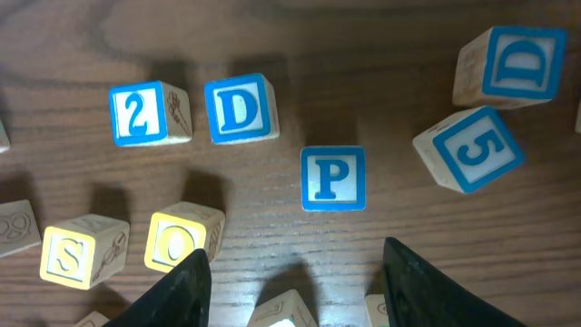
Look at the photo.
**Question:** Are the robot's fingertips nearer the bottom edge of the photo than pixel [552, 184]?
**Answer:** Yes.

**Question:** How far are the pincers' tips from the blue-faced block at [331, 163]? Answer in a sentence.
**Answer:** It's 2.3 in.

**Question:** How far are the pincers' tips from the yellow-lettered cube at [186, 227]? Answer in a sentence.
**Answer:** It's 2.9 in.

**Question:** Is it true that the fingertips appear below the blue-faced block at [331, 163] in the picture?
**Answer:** Yes.

